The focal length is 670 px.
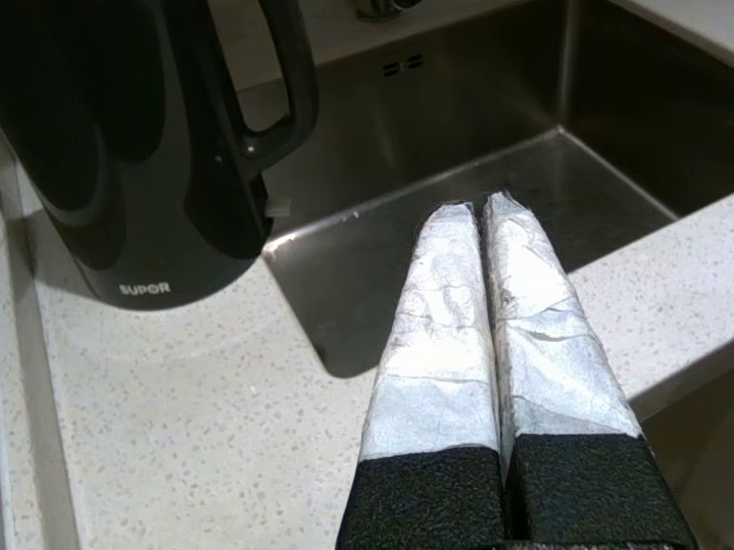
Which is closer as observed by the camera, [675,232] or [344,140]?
[675,232]

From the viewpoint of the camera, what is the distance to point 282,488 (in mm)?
362

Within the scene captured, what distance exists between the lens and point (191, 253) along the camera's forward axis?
0.45 metres

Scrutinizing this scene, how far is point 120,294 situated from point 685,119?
0.60 meters

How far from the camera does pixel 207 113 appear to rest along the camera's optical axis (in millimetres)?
405

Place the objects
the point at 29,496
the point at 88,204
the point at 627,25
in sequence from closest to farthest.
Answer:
the point at 29,496 < the point at 88,204 < the point at 627,25

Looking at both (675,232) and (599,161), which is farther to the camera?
(599,161)

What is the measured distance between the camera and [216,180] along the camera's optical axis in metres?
0.43

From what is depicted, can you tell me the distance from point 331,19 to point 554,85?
322mm

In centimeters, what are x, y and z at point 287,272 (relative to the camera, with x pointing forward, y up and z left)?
(77.9, 0.3, 9.0)

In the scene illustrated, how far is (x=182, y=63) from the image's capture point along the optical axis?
0.38 metres

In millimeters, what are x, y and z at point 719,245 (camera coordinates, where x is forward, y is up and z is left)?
(448, 21, -247)

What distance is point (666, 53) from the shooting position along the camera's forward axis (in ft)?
2.30

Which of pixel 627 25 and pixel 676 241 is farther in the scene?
pixel 627 25

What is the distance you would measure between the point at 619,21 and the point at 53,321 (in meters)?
0.66

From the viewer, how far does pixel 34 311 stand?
47.7 cm

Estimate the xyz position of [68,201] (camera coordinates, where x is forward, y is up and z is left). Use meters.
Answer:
(0.411, 0.044, 0.177)

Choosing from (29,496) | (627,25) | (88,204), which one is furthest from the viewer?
(627,25)

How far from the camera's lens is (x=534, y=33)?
0.81 meters

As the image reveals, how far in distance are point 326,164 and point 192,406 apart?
1.411 feet

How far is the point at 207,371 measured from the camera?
1.398 feet

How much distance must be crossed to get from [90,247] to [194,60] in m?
0.14

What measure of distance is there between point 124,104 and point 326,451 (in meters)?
0.22
